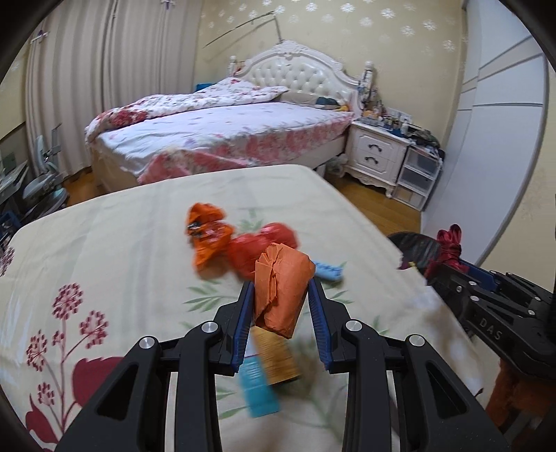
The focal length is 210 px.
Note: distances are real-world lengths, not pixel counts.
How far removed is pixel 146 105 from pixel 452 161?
242.0cm

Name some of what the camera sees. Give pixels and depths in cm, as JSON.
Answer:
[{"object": "orange paper wad", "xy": [280, 289], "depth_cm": 11.4}, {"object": "teal strip", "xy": [259, 393], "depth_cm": 12.5}, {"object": "brown bottle", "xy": [276, 358], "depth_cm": 13.5}, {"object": "blue comb", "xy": [328, 271], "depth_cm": 21.8}, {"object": "floral cloth", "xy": [104, 243], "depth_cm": 22.3}, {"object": "orange wrapper", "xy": [205, 233], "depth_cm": 22.0}]

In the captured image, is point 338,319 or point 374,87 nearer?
point 338,319

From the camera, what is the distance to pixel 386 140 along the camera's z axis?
4.931 ft

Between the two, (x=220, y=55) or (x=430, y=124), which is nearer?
(x=430, y=124)

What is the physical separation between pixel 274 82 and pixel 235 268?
2.581 m

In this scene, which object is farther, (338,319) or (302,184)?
(302,184)

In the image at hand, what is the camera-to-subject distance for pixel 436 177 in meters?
1.441

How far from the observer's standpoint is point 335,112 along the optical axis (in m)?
1.586

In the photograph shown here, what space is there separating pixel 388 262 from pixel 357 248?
0.046 metres

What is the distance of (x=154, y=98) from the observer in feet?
4.520

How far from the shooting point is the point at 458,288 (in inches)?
4.92

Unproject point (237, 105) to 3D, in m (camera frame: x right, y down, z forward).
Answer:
(-0.344, -1.017, 1.451)

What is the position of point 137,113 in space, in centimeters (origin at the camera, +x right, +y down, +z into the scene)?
(-84.1, -69.8, 88.4)

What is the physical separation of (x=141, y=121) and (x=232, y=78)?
65.62 inches

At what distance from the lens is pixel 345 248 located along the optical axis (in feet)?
0.861

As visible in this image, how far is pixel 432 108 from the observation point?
1398mm

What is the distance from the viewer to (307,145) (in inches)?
45.58
